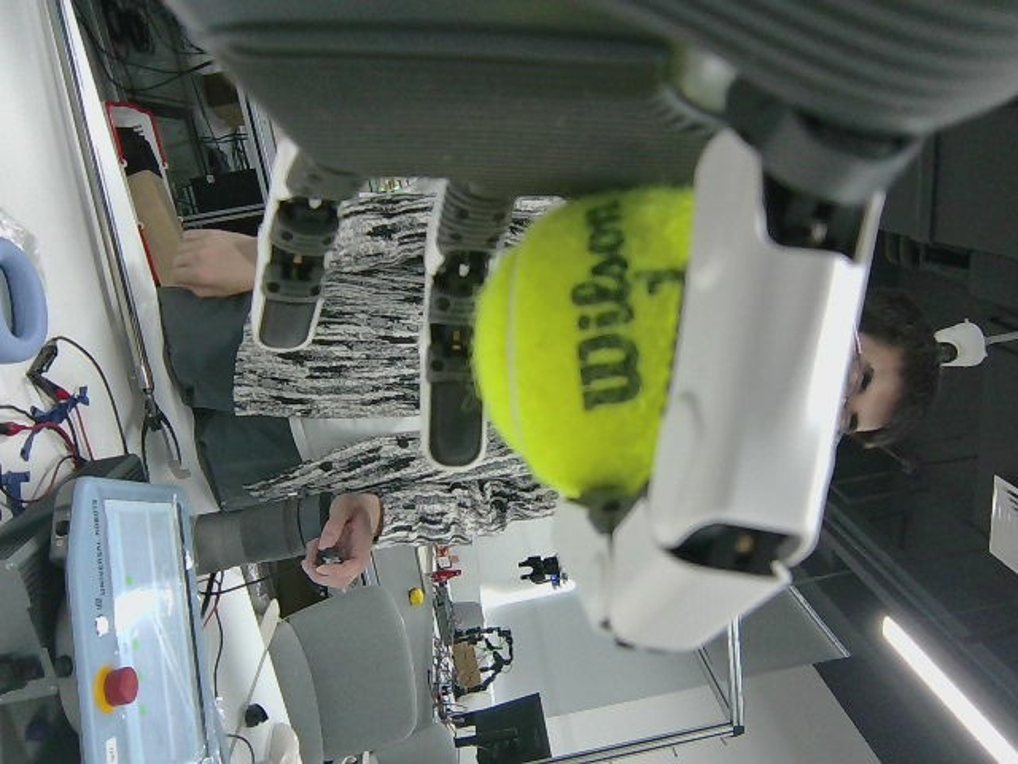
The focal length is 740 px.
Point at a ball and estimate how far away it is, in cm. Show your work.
Location: (578, 306)
Edge pixels: (552, 486), (595, 197)
Size in the image = √((595 - 552)² + (486 - 197)²) = 292 px
True size ≈ 4.3 cm
Depth = focal length × true size / size in the image = 740 × 4.3 / 292 = 10.9 cm
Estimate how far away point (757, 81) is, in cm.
6.3
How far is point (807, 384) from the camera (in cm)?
7.4
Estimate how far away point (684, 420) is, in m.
0.078
